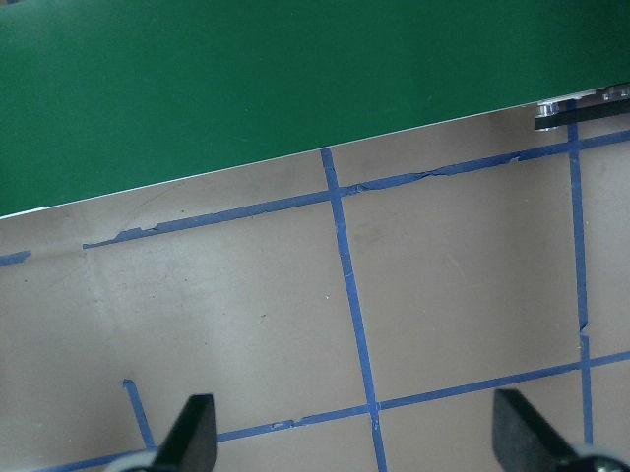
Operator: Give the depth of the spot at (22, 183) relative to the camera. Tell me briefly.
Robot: 14.1 inches or so.
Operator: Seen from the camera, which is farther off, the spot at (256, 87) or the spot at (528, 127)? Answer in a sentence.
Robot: The spot at (528, 127) is the more distant one.
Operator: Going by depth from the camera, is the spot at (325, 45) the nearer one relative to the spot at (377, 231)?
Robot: yes
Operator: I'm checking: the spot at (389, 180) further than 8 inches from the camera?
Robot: yes
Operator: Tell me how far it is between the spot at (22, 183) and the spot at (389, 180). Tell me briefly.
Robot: Close to 12.4 inches.
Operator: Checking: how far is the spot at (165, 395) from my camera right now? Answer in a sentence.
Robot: The depth is 18.9 inches.
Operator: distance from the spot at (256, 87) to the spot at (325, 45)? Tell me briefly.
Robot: 2.4 inches or so.
